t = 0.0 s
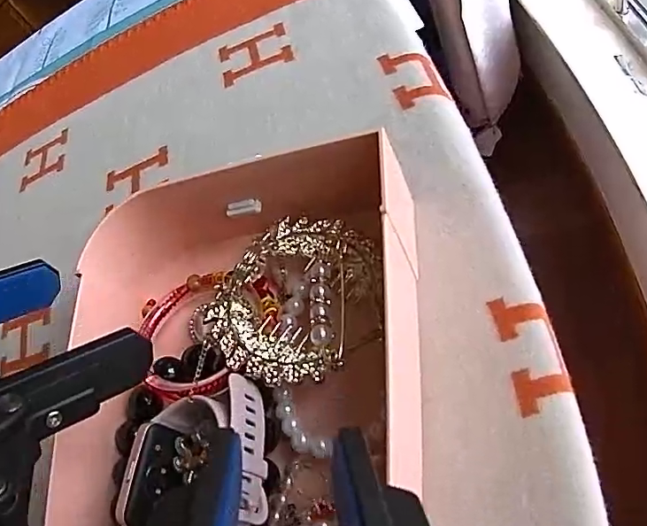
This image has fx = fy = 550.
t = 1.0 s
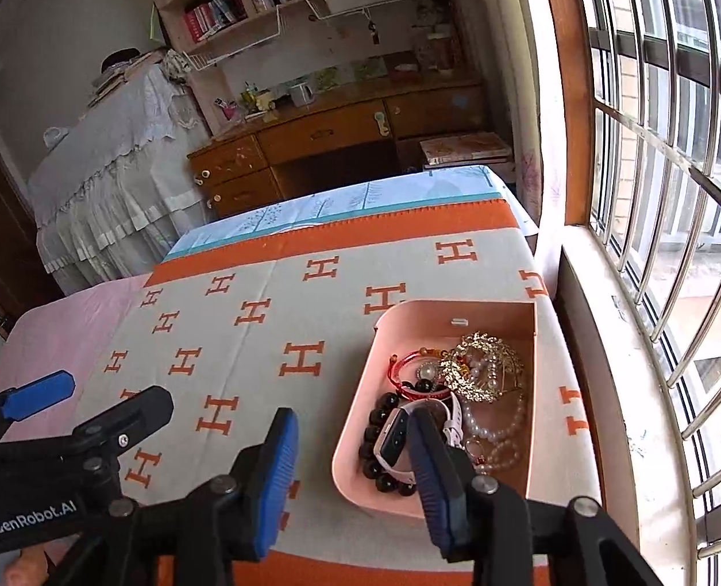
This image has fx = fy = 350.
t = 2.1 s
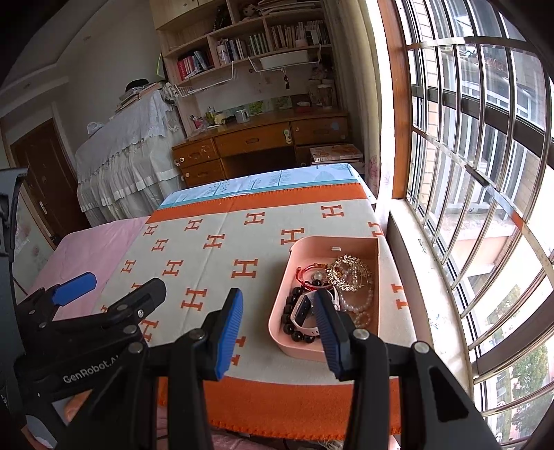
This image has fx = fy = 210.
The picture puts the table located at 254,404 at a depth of 198 mm.
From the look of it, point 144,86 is 1142 mm from the camera.
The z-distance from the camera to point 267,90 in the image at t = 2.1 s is 1394 mm.
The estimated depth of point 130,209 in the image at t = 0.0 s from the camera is 219 mm.
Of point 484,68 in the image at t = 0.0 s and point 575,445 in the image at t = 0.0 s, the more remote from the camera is point 484,68 in the image at t = 0.0 s.
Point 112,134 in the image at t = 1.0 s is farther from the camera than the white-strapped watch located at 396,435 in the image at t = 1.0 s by 1041 mm.
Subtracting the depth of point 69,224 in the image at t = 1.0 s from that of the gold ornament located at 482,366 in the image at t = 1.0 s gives -1227 mm.
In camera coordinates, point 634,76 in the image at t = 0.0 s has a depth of 627 mm.
